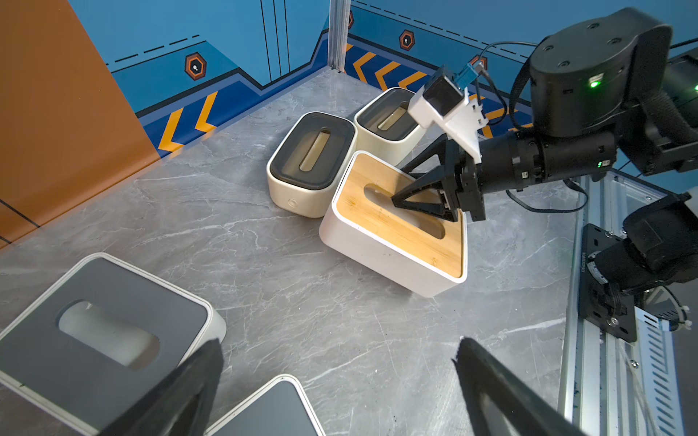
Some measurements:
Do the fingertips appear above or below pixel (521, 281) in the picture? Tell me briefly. The fingertips appear below pixel (521, 281) in the picture.
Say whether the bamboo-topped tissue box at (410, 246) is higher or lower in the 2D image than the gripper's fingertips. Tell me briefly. The bamboo-topped tissue box at (410, 246) is higher in the 2D image.
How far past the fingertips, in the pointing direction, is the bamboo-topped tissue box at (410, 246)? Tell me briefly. The bamboo-topped tissue box at (410, 246) is 17.5 cm ahead.
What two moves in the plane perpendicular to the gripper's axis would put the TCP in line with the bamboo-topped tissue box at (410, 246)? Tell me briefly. You'd move 8.1 cm to the right and 7.1 cm down.
